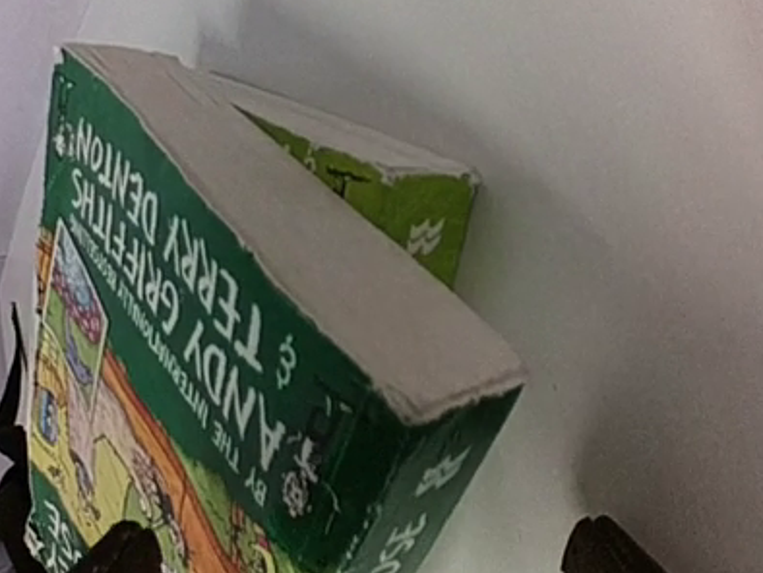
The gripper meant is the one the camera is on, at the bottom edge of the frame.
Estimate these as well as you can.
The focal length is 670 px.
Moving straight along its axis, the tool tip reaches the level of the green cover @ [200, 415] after 0.019 m.
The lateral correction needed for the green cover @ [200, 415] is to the left.
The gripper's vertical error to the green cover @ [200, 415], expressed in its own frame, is 0.011 m up.
